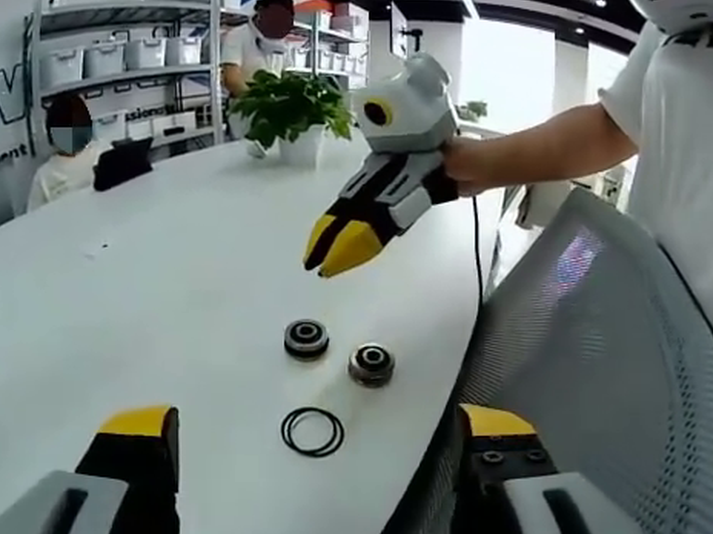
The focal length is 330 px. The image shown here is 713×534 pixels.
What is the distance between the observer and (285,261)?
457 millimetres

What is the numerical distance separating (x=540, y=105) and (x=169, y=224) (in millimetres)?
5663

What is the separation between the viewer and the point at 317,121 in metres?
0.873

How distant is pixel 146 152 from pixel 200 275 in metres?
0.775

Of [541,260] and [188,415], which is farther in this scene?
[541,260]

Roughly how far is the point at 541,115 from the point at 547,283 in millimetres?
5554

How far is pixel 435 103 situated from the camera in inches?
9.13

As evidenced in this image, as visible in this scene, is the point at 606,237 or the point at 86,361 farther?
the point at 86,361

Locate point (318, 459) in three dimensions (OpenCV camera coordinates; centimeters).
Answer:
(-2.6, 14.7, 21.4)

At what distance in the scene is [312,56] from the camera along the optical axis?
10.601 feet

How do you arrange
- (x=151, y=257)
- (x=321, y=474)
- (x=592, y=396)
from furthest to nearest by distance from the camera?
1. (x=151, y=257)
2. (x=321, y=474)
3. (x=592, y=396)

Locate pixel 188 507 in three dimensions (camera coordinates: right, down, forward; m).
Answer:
(-0.114, 0.173, 0.160)

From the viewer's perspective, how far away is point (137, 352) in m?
0.277

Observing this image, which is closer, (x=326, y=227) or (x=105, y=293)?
(x=326, y=227)

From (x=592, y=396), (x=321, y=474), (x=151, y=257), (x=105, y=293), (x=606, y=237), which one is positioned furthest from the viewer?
(x=151, y=257)

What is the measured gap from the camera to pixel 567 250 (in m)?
0.275

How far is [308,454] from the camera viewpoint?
216mm

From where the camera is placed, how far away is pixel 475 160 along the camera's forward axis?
0.279 meters

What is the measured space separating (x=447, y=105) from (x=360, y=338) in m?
0.241

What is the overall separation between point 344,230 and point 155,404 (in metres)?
0.227

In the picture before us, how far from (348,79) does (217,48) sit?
2.466 m

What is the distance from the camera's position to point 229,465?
0.649ft

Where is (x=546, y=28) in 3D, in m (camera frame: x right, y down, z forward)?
(3.273, -3.888, 3.571)
